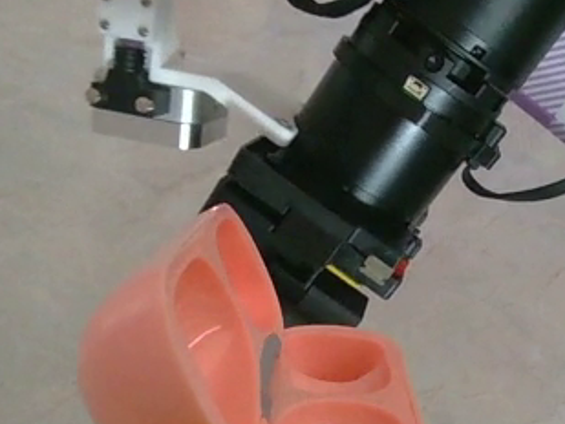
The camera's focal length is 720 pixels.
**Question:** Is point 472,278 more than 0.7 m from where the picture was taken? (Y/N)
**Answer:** N

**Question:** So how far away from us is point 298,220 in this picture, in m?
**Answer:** approx. 0.217 m

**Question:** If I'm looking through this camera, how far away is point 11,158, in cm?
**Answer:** approx. 42.7 cm

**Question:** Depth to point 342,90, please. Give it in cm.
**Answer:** approx. 23.3 cm

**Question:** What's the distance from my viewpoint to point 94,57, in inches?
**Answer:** approx. 21.2 in

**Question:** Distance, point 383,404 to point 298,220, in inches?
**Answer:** approx. 5.3 in

